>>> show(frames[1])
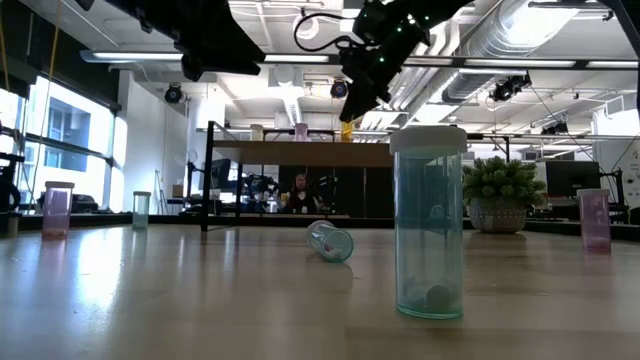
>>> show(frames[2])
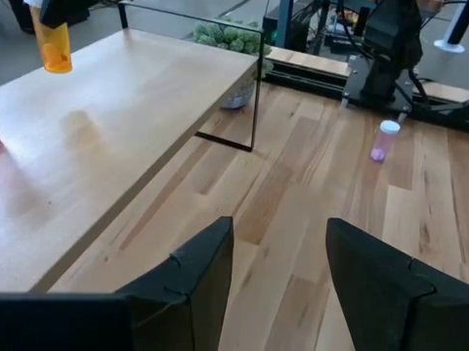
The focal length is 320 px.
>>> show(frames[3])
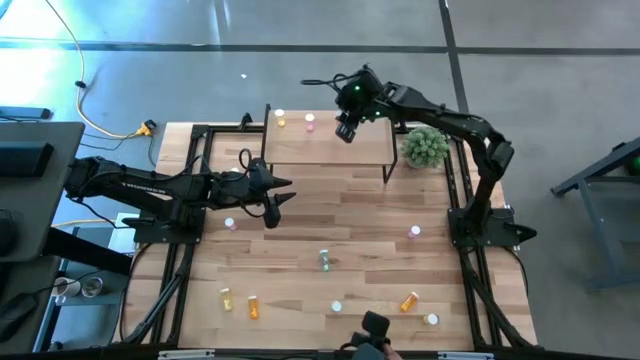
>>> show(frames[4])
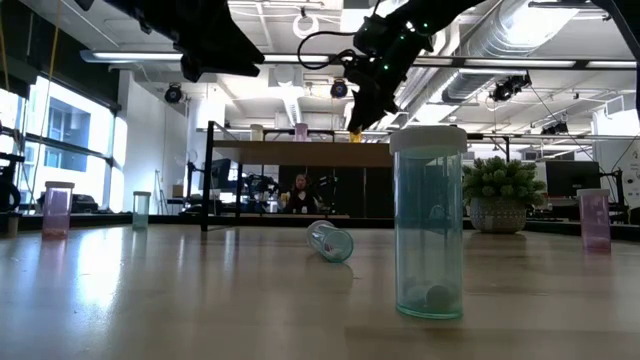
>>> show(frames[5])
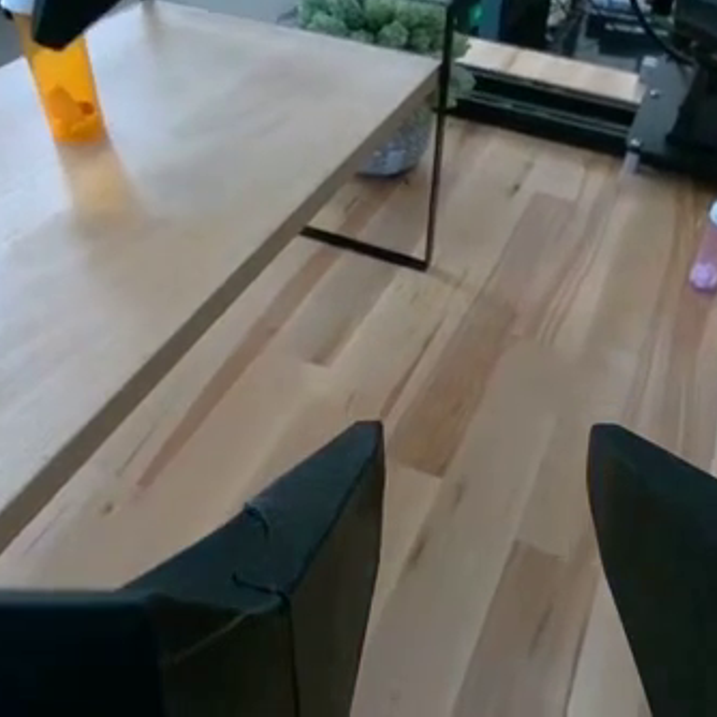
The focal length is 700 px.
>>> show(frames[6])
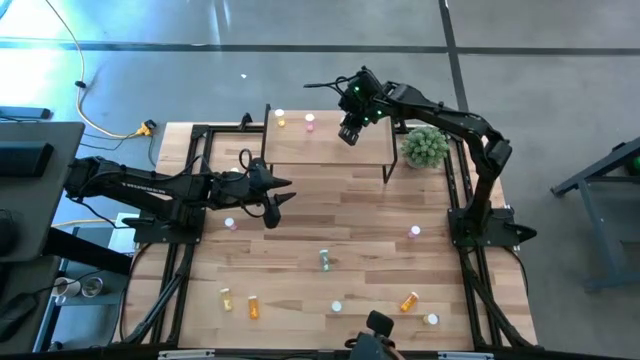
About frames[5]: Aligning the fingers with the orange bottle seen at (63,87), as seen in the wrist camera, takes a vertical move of 55 mm up.
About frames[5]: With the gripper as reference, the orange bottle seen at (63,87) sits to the left.
